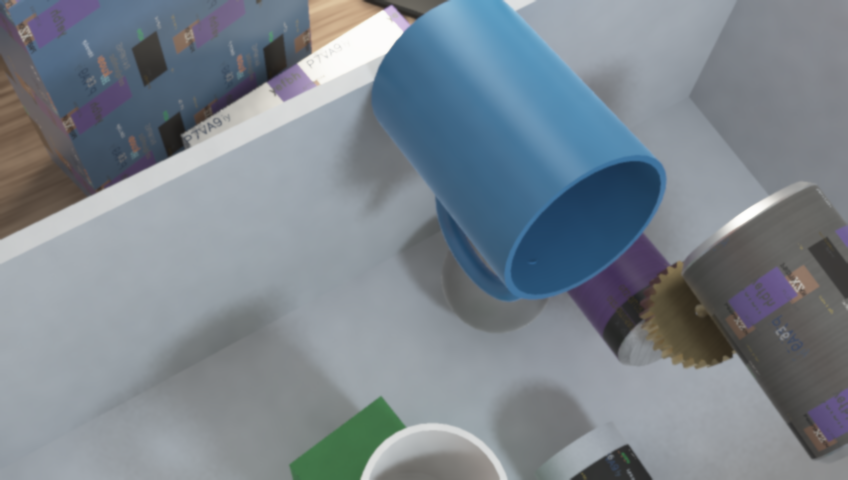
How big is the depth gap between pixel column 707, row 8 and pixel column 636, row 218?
Roughly 15.8 cm farther from the camera.
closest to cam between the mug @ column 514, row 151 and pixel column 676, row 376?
That would be the mug @ column 514, row 151.
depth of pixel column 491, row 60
Approximately 46.5 cm.
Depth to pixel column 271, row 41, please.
69.6 cm.
